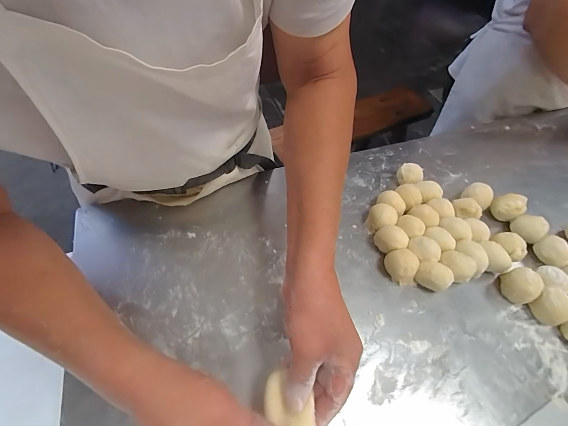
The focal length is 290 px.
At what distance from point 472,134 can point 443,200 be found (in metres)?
0.295

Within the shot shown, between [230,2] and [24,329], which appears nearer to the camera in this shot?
[230,2]

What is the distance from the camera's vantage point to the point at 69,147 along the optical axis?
0.226 m

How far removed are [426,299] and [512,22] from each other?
586mm

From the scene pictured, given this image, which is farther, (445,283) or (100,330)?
(445,283)

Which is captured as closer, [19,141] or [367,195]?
[19,141]

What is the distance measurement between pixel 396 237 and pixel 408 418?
0.687 ft

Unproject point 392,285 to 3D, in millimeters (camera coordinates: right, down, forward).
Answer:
(150, 99, 394)

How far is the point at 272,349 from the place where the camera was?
1.110ft

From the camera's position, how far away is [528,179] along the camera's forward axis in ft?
1.794

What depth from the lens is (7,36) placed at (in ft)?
0.493

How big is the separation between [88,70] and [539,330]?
53.2 cm

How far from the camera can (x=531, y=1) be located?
51.3 cm

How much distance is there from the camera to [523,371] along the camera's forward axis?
329 mm

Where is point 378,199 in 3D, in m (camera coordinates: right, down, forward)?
(0.153, -0.022, 0.463)

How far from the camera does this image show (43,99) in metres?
0.185

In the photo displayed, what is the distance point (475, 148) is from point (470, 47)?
295mm

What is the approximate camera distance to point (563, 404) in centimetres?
30.9

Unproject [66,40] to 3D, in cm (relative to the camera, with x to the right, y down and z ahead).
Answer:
(-12.2, -9.7, 16.0)

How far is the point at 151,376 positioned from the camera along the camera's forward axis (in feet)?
0.758

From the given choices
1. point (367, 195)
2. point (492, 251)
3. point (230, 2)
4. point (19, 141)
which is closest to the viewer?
point (230, 2)

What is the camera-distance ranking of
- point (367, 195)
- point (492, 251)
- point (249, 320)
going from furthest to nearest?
point (367, 195) → point (492, 251) → point (249, 320)

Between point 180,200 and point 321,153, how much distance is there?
23.4cm
